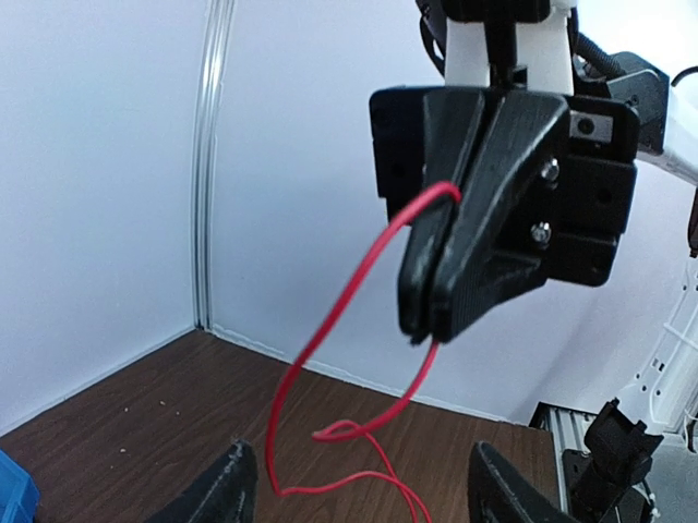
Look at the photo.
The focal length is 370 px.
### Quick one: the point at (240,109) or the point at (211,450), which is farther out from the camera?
The point at (240,109)

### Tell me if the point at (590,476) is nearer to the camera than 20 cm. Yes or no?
No

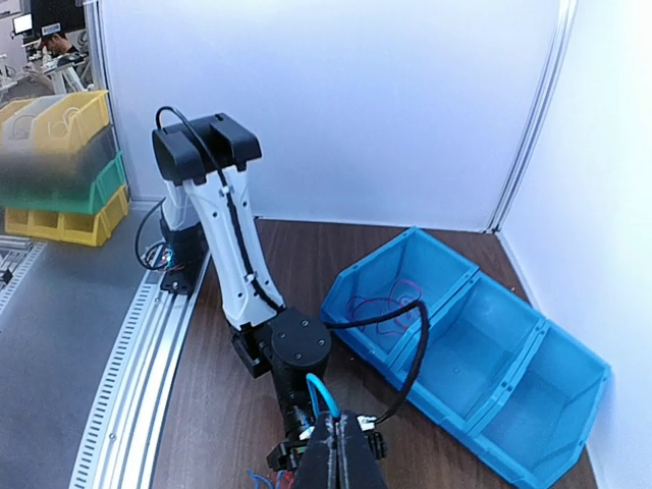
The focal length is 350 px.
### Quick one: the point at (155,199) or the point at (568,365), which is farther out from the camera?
The point at (155,199)

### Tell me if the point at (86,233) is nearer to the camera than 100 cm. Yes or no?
Yes

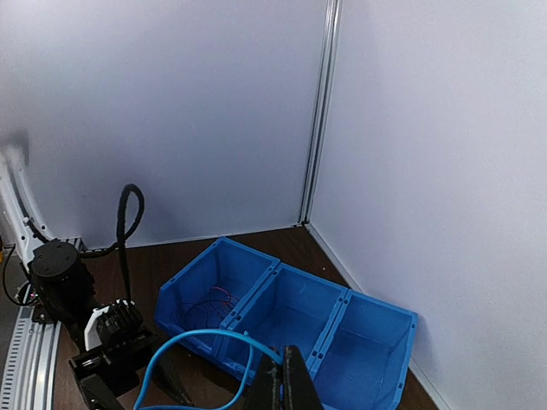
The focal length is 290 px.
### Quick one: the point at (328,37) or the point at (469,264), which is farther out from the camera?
The point at (328,37)

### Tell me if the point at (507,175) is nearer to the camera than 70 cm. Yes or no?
Yes

